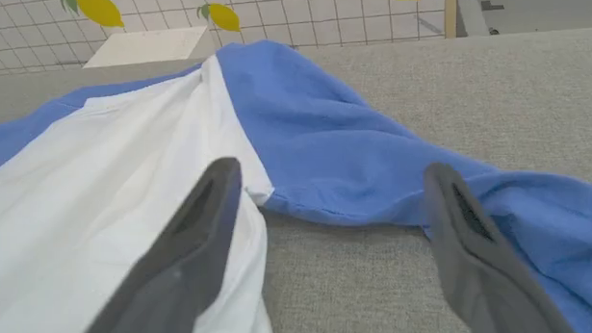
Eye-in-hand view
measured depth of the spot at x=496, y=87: 30 centimeters
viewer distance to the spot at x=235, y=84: 31 centimeters
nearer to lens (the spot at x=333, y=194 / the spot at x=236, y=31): the spot at x=333, y=194
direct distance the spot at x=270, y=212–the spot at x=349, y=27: 70 centimeters
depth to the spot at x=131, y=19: 95 centimeters
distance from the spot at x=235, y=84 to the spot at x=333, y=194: 12 centimeters
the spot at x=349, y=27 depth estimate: 88 centimeters
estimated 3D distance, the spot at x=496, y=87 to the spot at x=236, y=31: 71 centimeters
